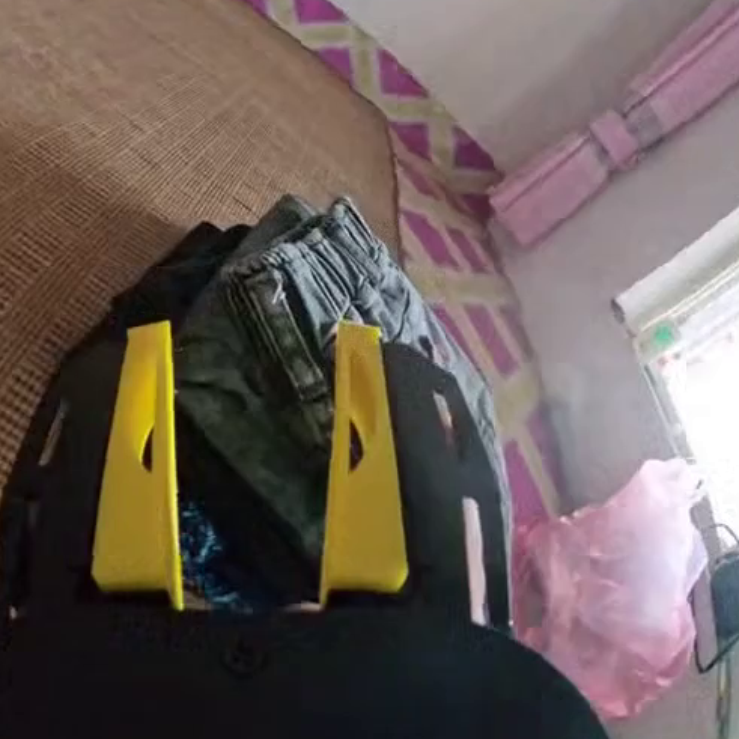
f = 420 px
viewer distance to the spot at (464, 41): 1.758 metres
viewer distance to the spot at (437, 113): 2.042 metres
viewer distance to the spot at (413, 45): 1.769 metres
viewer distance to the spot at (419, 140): 2.148 metres
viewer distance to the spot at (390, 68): 1.853 metres
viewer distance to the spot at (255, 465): 0.277 metres
